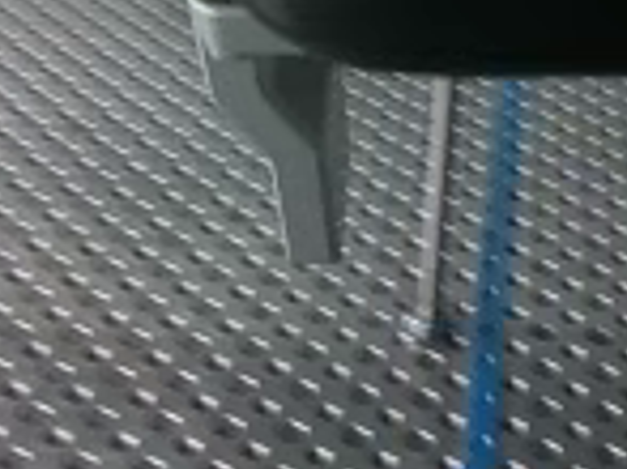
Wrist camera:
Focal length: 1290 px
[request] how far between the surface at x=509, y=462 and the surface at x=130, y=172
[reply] 22.2 cm
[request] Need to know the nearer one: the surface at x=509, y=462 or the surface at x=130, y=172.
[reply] the surface at x=509, y=462
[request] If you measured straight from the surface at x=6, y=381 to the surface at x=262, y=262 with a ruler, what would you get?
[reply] 10.3 cm
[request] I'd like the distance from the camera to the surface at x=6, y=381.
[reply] 43.5 cm
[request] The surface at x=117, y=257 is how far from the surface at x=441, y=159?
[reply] 14.1 cm
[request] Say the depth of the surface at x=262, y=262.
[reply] 49.0 cm
